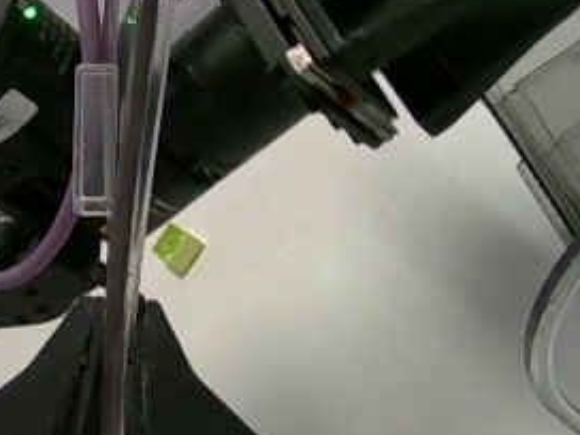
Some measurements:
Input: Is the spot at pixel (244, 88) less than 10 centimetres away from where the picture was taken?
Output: No.
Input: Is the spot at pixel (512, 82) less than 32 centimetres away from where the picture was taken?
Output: No.
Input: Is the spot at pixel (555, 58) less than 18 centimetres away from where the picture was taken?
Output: No.
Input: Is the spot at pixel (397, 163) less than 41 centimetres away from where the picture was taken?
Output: No.
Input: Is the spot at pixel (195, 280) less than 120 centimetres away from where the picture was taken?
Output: Yes.
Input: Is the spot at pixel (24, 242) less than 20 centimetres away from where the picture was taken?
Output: No.
